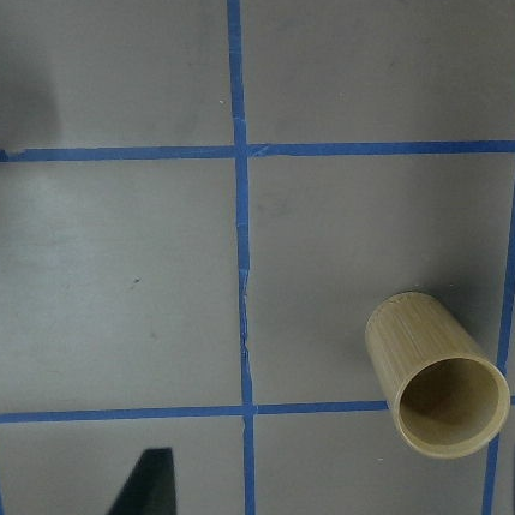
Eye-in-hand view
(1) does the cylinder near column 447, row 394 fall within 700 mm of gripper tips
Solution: Yep
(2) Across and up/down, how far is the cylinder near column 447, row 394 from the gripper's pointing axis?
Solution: 106 mm to the right / 86 mm down
